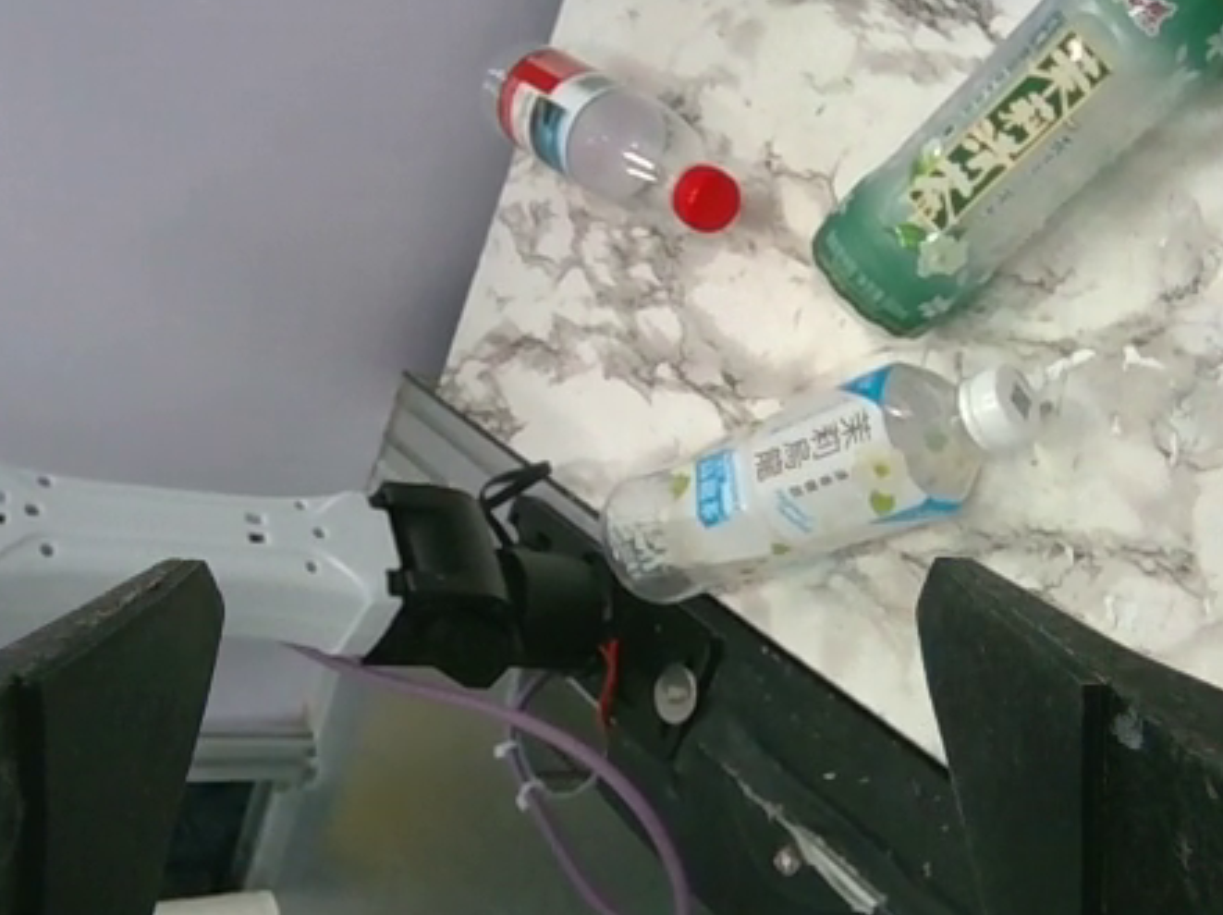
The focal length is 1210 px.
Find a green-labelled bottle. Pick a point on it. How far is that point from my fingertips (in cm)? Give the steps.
Where the fingertips would meet: pixel (560, 578), depth ~ 14.9 cm
Green-labelled bottle: pixel (1141, 26), depth ~ 40.0 cm
Ahead = object depth - fingertip depth = 40.0 - 14.9 = 25.1 cm
Right of the fingertips ~ 18.3 cm
Down from the fingertips ~ -15.3 cm
Straight-line distance = sqrt(ahead**2 + right**2 + down**2) = sqrt(25.1**2 + 18.3**2 + (-15.3)**2) = 34.6 cm
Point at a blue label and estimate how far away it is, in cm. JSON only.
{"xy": [716, 469], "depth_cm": 52.1}
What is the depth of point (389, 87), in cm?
80.2
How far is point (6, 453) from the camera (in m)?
0.749
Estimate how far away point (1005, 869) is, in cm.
11.9
